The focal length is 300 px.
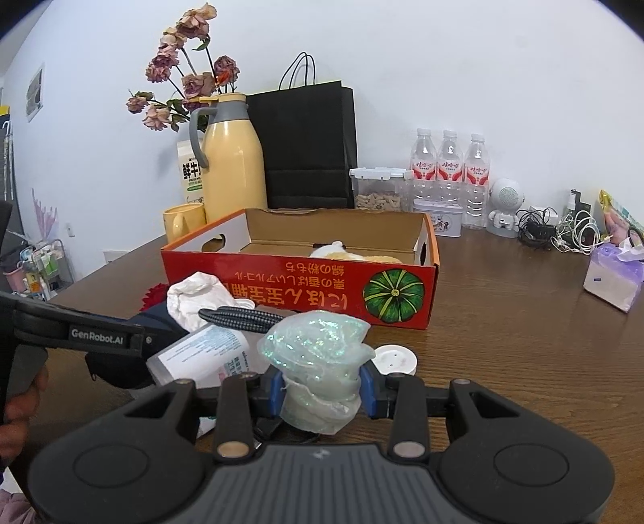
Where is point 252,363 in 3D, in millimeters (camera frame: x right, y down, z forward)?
(-50, 51, 201)

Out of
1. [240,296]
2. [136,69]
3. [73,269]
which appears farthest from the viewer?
[73,269]

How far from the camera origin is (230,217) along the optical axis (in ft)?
1.605

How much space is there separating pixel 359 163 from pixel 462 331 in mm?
548

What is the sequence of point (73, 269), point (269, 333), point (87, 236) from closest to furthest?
point (269, 333), point (87, 236), point (73, 269)

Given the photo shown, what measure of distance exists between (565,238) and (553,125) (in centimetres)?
28.4

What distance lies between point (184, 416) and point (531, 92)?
0.844m

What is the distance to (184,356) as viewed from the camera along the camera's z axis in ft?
0.566

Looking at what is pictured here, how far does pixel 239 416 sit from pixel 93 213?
1.570 m

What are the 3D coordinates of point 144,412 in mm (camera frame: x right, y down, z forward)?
(-52, 35, 70)

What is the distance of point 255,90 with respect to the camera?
68.1 cm

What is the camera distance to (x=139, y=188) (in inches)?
37.51

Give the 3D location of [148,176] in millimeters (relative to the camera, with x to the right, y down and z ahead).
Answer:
(-650, -424, 918)

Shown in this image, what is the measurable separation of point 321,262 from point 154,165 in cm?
95.3

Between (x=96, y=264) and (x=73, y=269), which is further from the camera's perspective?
(x=73, y=269)

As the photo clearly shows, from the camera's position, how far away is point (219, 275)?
331mm

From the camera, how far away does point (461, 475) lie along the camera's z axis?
0.149ft

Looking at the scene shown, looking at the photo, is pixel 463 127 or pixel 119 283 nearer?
pixel 119 283

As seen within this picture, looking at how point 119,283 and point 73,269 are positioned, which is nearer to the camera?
point 119,283

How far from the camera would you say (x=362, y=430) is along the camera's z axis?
7.54 inches

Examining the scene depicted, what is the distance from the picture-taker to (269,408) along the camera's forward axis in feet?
0.311

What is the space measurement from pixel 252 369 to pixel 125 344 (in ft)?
0.293

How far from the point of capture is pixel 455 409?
0.260 feet
